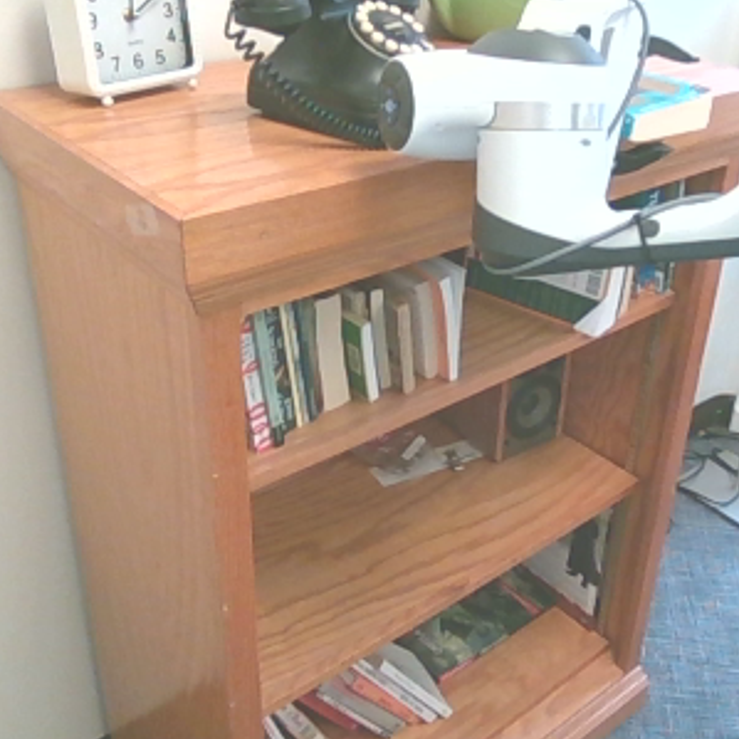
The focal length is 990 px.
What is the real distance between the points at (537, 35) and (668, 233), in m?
0.167
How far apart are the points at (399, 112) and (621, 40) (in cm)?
23.6
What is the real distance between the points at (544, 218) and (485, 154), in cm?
6.6
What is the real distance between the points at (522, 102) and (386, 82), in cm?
12.0
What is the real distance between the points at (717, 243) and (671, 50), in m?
0.319
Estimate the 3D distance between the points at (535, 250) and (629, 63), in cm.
26.0
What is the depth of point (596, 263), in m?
0.716
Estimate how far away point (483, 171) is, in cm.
73.6
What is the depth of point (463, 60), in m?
0.732
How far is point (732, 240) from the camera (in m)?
0.663
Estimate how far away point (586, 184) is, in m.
0.718
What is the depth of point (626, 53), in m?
0.871
